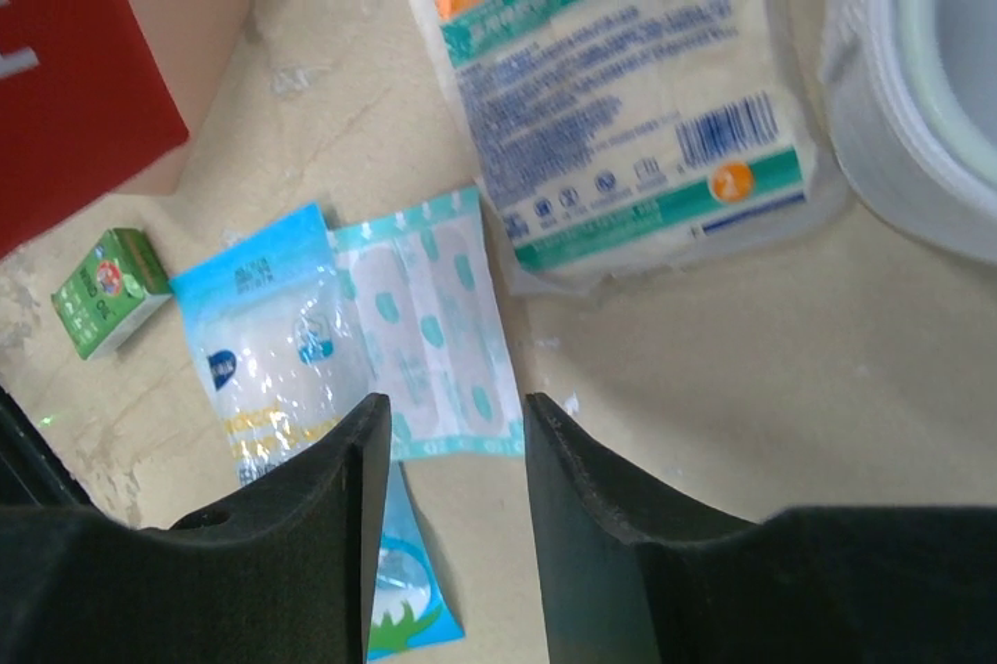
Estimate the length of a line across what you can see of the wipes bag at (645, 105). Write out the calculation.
Real size ≈ 8.7 cm
Edge pixels: (476, 151), (796, 66)
Apparent size = √((796 - 476)² + (151 - 66)²) = 331 px
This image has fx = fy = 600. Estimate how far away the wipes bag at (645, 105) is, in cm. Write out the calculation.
Distance = focal length · real size / apparent size = 600 · 8.7 / 331 = 15.8 cm
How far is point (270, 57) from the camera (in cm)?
22.3
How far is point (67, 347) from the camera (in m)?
0.308
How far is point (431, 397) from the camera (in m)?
0.214
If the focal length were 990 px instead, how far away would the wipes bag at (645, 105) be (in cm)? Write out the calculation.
Distance = focal length · real size / apparent size = 990 · 8.7 / 331 = 26.0 cm
